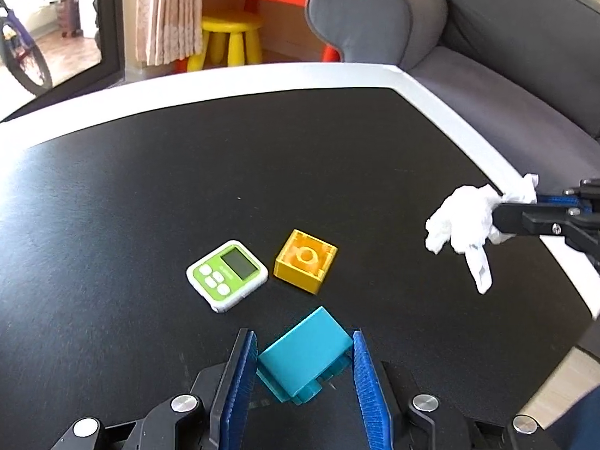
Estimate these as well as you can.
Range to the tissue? 0.172 m, roughly.
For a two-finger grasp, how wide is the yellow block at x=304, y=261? Close to 0.035 m.
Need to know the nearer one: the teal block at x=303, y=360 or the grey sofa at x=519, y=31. Going with the teal block.
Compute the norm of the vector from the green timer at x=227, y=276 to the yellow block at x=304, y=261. The distance is about 0.054 m.
